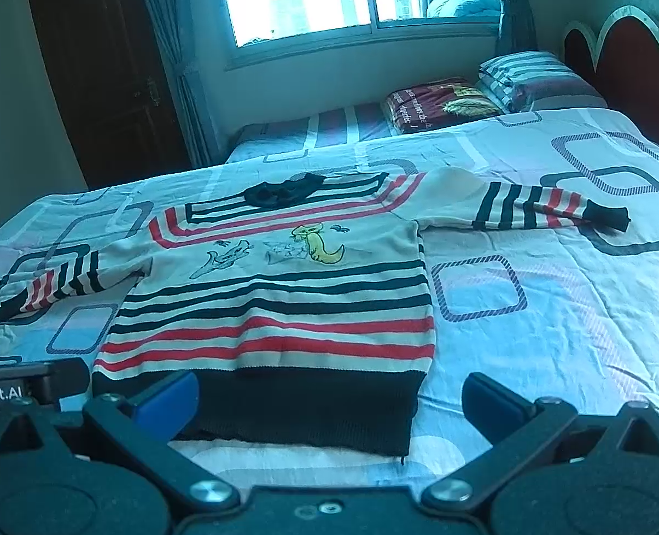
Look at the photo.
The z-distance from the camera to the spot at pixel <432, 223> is 0.412 m.
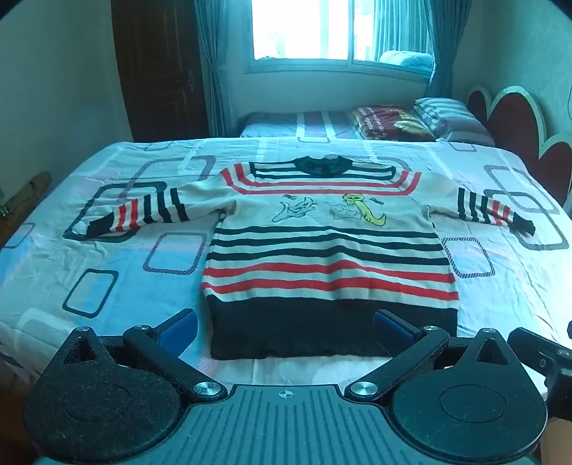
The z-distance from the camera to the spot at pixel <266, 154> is 0.490 m.
